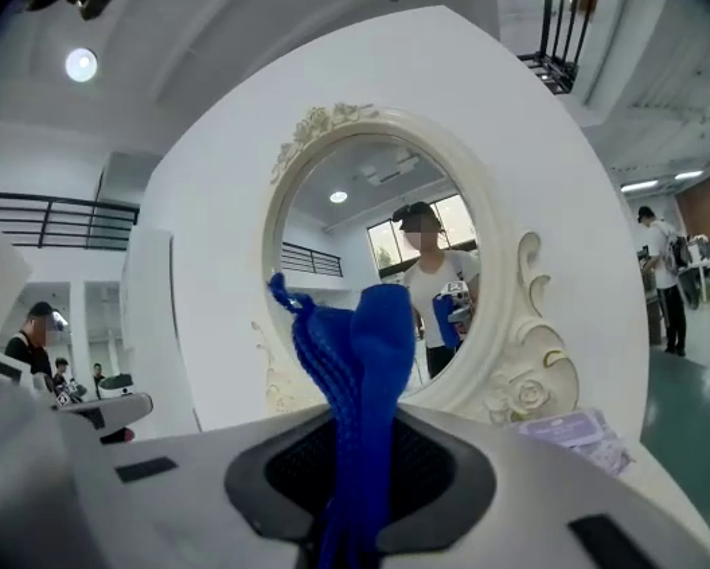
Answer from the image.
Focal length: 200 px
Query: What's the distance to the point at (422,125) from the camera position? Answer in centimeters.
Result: 29.6 cm.
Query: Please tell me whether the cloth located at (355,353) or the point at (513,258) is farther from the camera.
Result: The point at (513,258).
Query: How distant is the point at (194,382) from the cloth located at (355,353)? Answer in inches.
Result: 46.0 in.
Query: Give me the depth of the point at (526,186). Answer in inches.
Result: 9.7 in.
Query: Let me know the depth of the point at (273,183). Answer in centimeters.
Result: 46.4 cm.
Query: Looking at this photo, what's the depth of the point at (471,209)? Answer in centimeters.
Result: 26.2 cm.
